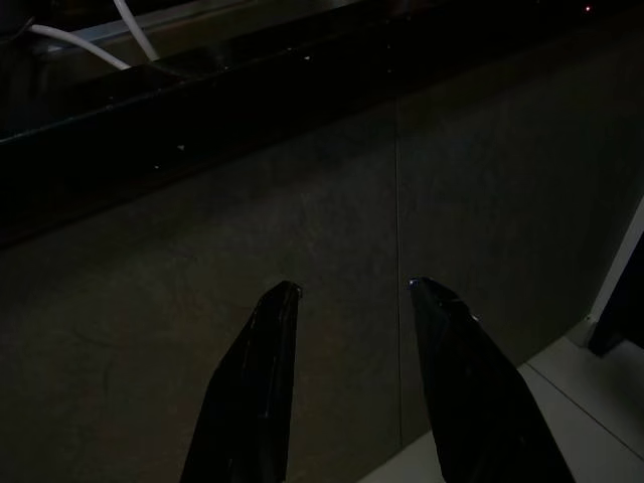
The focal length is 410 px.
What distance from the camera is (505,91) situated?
1.253ft

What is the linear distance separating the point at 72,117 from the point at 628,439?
1006 millimetres

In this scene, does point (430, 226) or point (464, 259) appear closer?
point (430, 226)

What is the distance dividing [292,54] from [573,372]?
3.056 feet

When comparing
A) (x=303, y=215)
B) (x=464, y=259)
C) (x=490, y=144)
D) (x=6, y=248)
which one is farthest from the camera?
(x=464, y=259)

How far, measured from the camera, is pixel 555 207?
555 mm

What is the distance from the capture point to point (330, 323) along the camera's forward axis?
43.1 centimetres

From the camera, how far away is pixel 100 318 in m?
0.288

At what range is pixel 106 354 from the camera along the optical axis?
30.7 cm

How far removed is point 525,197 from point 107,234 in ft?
1.511

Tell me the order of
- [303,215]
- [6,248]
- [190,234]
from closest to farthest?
[6,248]
[190,234]
[303,215]

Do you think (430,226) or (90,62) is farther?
(90,62)

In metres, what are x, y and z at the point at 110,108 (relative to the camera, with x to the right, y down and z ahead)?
(-0.109, -0.066, 0.204)

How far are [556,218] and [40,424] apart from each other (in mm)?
632

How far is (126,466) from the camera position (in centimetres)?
38.4

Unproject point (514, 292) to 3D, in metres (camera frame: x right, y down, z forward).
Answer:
(0.295, 0.082, 0.631)

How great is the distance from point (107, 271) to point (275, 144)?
14.3 cm

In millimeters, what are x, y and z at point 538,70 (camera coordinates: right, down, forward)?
(207, -164, 391)

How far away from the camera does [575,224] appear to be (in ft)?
2.026

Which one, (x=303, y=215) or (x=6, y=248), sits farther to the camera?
(x=303, y=215)

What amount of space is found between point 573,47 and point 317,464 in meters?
0.612

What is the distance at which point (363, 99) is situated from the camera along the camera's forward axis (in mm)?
300

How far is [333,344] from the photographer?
0.454m
